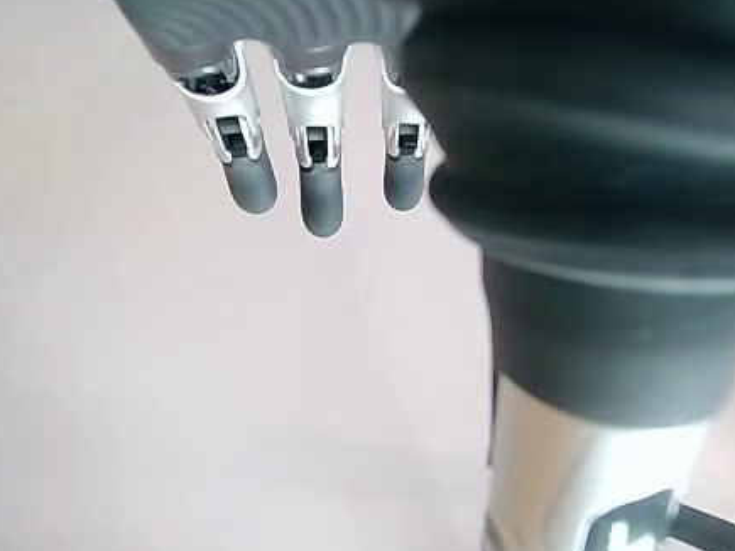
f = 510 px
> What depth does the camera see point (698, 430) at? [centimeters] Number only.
7.4
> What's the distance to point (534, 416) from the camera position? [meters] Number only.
0.064
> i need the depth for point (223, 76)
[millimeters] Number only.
110
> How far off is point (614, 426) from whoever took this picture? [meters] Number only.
0.060
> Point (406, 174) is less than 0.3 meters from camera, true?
yep
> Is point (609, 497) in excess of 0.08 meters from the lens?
nope
